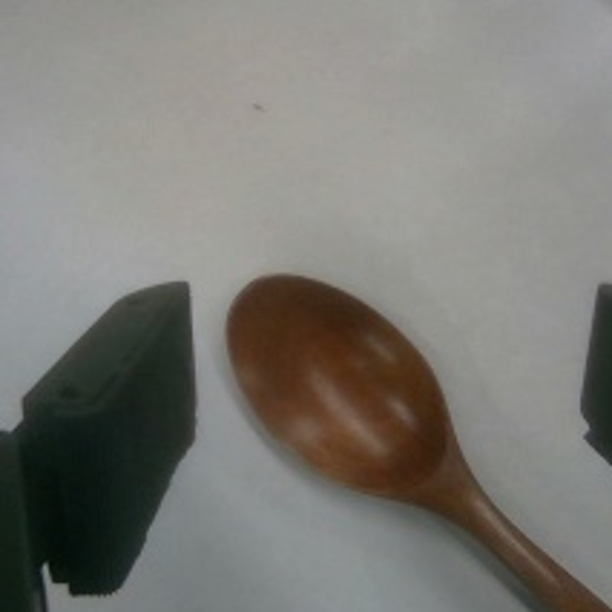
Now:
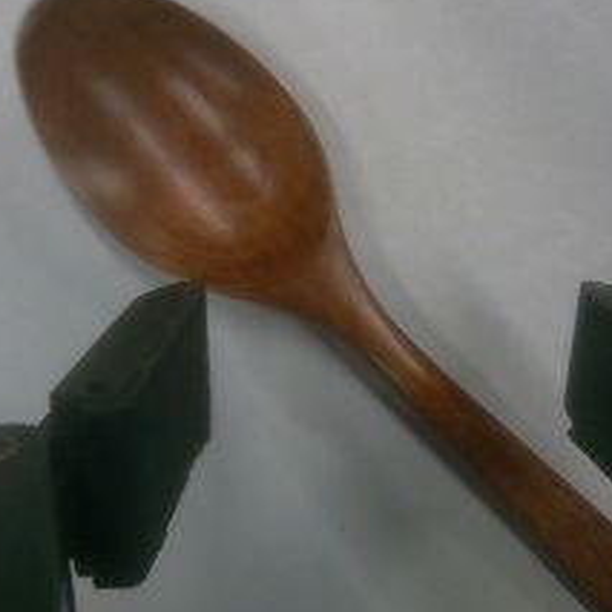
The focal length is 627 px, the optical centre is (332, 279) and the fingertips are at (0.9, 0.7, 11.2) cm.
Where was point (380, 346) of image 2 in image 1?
[493, 534]
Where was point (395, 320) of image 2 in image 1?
[501, 510]
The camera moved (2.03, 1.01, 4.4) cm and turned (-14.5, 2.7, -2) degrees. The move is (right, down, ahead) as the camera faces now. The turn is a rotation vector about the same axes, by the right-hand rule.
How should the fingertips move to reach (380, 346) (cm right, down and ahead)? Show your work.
In image 1: (493, 534)
Lens distortion: small
Without the rotation = (493, 534) rotated by (14.5, -2.7, 2) degrees = (447, 366)
Disparity in x = 447 - 380 = 67 px
Pixels from centre = 447 - 332 = 115 px
Depth = (focal length × move right - pixels from centre × move ahead) / disparity = (627 × 2.03 - 115 × 4.4) / 67 = (1272.81 - 506) / 67 = 766.81 / 67 = 11.4 cm
Right of the camera = (x - centre x) × depth / focal length = (380 - 332) × 11.4 / 627 = 0.9 cm
Down from the camera = (y - centre y) × depth / focal length = (346 - 279) × 11.4 / 627 = 1.2 cm
Offset = (right, down, depth) - fingertips = (0.9, 1.2, 11.4) - (0.9, 0.7, 11.2) = (0.0, 0.5, 0.2) cm
Between the fingers? yes
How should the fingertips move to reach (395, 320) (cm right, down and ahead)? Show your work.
In image 1: (501, 510)
Lens distortion: small
Without the rotation = (501, 510) rotated by (14.5, -2.7, 2) degrees = (456, 345)
Disparity in x = 456 - 395 = 61 px
Pixels from centre = 456 - 332 = 124 px
Depth = (focal length × move right - pixels from centre × move ahead) / disparity = (627 × 2.03 - 124 × 4.4) / 61 = (1272.81 - 545.6) / 61 = 727.21 / 61 = 11.9 cm
Right of the camera = (x - centre x) × depth / focal length = (395 - 332) × 11.9 / 627 = 1.2 cm
Down from the camera = (y - centre y) × depth / focal length = (320 - 279) × 11.9 / 627 = 0.8 cm
Offset = (right, down, depth) - fingertips = (1.2, 0.8, 11.9) - (0.9, 0.7, 11.2) = (0.3, 0.1, 0.7) cm
Between the fingers? maybe
